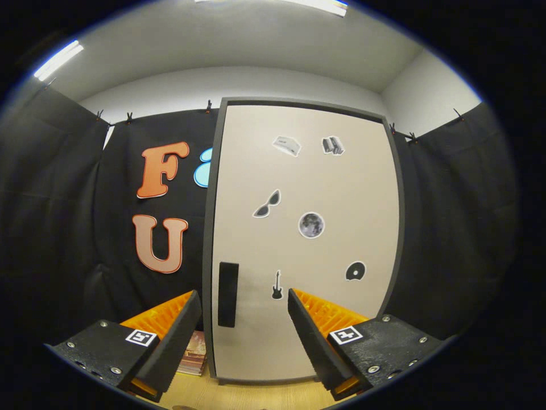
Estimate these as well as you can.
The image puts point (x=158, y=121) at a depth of 78 centimeters.
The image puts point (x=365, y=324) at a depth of 7 centimeters.
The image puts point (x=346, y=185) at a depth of 33 centimeters.
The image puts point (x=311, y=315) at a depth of 10 centimeters.
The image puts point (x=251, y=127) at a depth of 33 centimeters.
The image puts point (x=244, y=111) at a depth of 33 centimeters.
